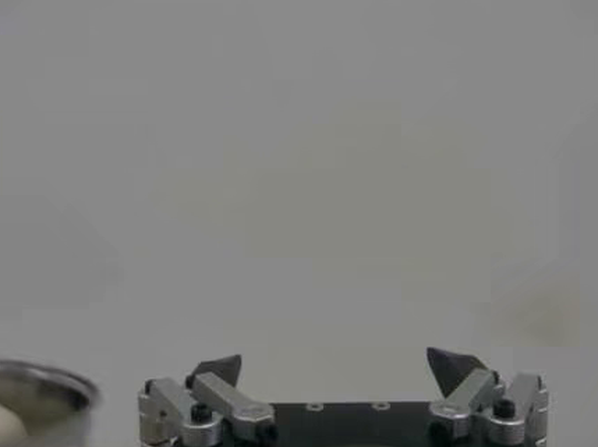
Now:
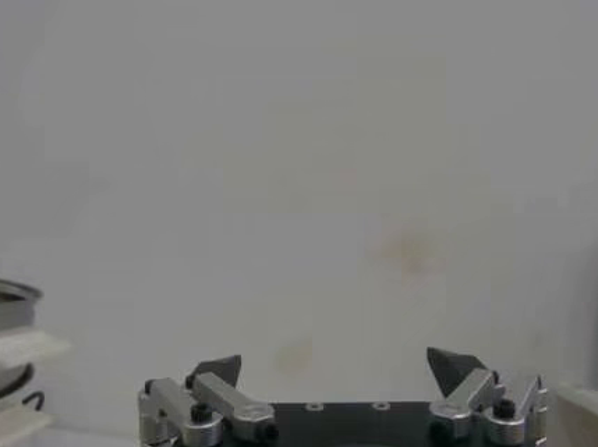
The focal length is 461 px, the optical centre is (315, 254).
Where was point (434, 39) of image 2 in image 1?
[566, 52]
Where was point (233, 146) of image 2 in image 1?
[328, 202]
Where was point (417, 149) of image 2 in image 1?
[554, 188]
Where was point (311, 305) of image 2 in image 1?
[428, 387]
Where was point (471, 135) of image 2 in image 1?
out of view
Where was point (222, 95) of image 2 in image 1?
[313, 146]
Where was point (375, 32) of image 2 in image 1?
[489, 54]
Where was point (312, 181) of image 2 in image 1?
[422, 236]
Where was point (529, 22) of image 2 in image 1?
out of view
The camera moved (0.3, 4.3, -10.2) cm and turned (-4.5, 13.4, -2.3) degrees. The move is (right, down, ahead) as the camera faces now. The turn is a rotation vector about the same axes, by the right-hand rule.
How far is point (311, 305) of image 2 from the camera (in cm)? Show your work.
Match in image 1: (428, 387)
Lens distortion: small
Corrected for the turn = (428, 387) rotated by (4.5, -13.4, 2.3) degrees = (312, 347)
Disparity in y = 347 - 305 = 42 px
Pixels from centre = 347 - 254 = 93 px
Depth = (focal length · move down - pixels from centre · move ahead) / disparity = (461 · 4.3 - 93 · (-10.2)) / 42 = (1982.3 - (-948.6)) / 42 = 2930.9 / 42 = 69.8 cm
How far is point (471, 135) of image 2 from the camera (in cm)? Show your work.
Match in image 1: out of view, so can't triangulate
Depth ≈ 72.5 cm
